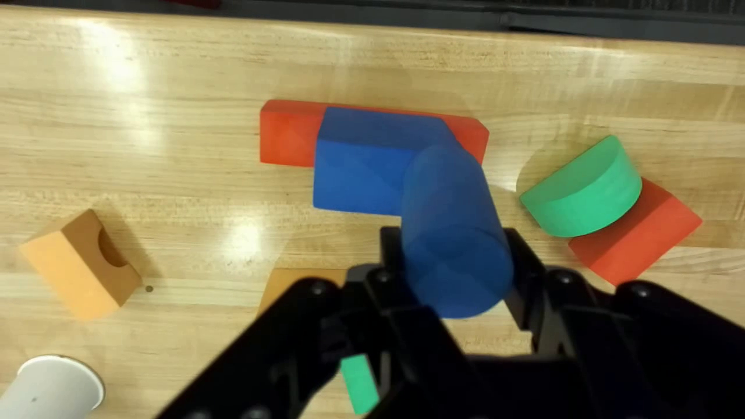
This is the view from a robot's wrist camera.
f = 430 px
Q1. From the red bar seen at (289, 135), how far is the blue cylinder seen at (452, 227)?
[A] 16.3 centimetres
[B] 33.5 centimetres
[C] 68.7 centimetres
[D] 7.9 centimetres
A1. [A] 16.3 centimetres

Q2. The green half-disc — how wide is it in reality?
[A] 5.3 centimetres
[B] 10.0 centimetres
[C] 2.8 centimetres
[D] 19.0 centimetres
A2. [A] 5.3 centimetres

